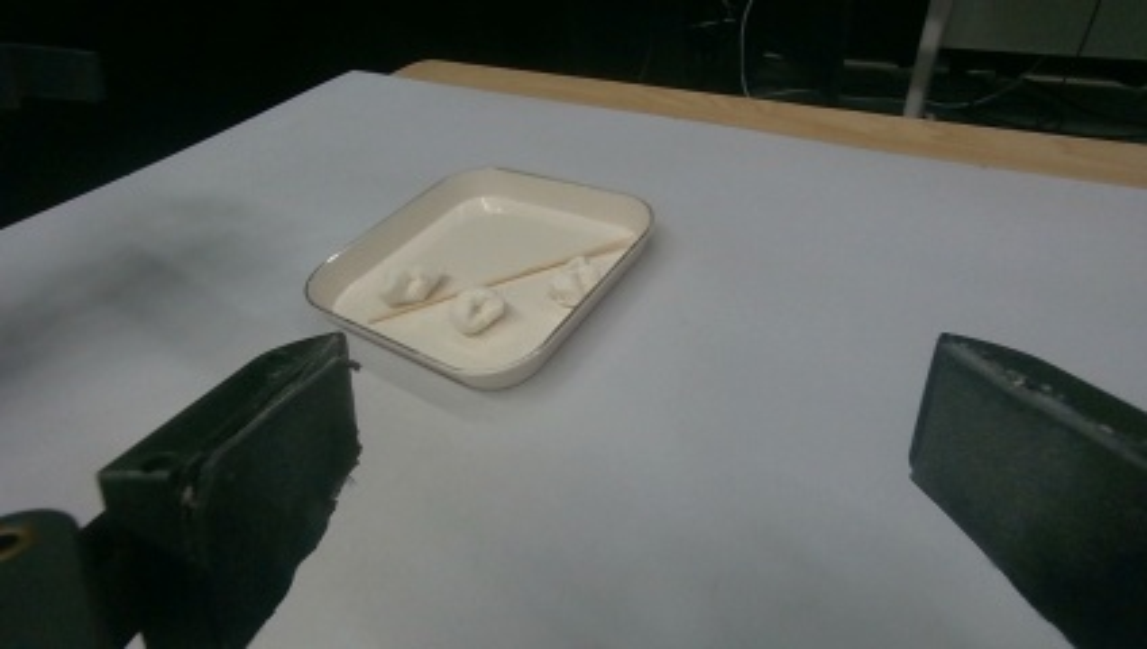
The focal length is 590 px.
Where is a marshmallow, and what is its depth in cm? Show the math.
Pixel: (480, 304)
Opposite edges: (456, 329), (494, 290)
Size in pixels = sqrt((494 - 456)^2 + (329 - 290)^2) = 54 px
Actual size: about 2.7 cm
Depth = focal length * actual size / size in pixels = 590 * 2.7 / 54 = 29.5 cm
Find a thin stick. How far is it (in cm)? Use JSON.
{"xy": [504, 279], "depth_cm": 31.6}
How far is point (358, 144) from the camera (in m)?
0.486
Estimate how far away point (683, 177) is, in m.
0.375
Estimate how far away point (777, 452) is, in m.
0.217
